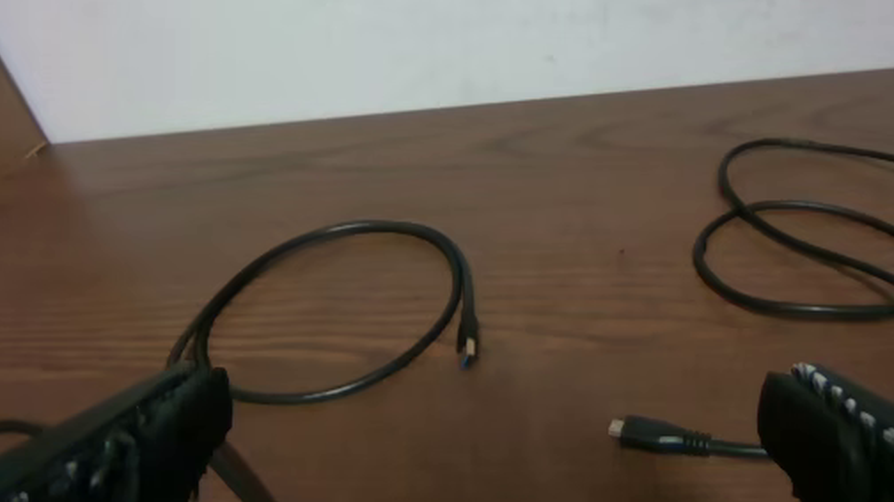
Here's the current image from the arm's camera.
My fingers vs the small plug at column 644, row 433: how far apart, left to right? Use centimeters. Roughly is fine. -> 7 centimeters to the right
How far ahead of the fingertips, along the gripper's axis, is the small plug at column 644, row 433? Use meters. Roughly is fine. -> 0.12 meters
